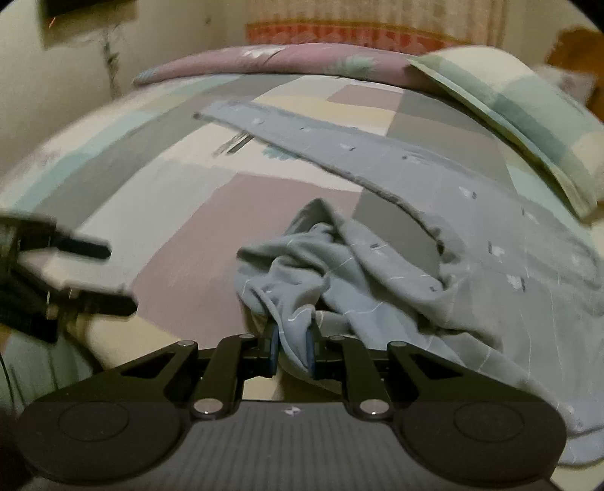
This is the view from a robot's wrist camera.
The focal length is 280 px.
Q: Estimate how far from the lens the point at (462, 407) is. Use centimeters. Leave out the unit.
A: 4.9
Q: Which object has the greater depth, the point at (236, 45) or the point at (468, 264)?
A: point at (236, 45)
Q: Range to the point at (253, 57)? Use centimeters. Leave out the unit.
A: 84.7
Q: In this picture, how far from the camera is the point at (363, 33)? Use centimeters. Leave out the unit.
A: 167.1
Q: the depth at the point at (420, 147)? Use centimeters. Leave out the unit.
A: 40.9
